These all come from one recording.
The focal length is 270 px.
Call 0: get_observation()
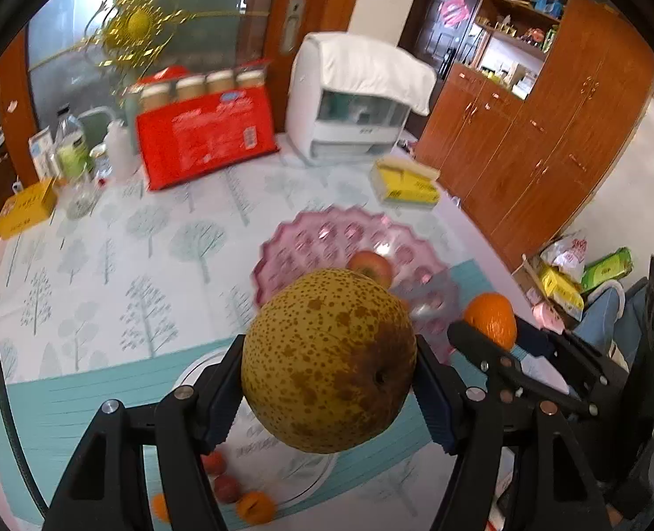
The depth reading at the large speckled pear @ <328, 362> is 7.2 cm.
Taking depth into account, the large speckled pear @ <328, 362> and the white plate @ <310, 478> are 26.7 cm apart.
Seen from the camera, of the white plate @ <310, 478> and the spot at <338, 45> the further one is the spot at <338, 45>.
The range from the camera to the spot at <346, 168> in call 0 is 60.2 cm.
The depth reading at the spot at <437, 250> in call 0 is 50.3 cm.
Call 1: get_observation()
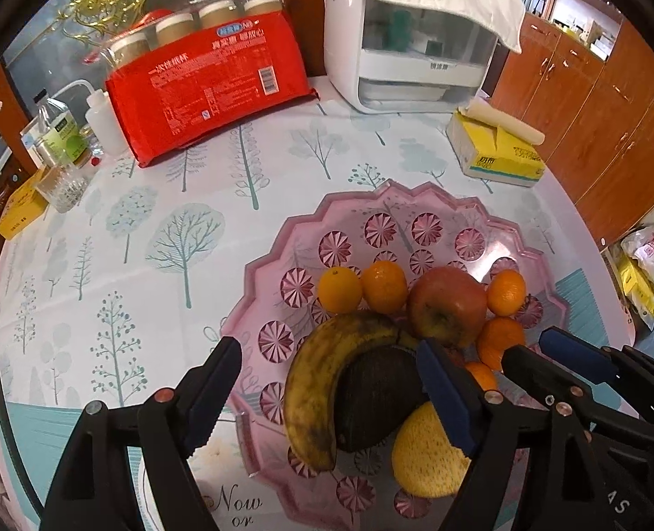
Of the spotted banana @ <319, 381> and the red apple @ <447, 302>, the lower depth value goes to the spotted banana.
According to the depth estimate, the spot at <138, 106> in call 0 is 33.0 cm from the camera.
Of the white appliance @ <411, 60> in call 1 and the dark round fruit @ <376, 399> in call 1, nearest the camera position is the dark round fruit.
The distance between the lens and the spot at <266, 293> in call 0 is 29.8 cm.
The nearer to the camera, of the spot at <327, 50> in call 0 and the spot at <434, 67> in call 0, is the spot at <327, 50> in call 0.
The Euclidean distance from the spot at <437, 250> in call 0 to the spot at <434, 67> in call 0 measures 282.6 cm.
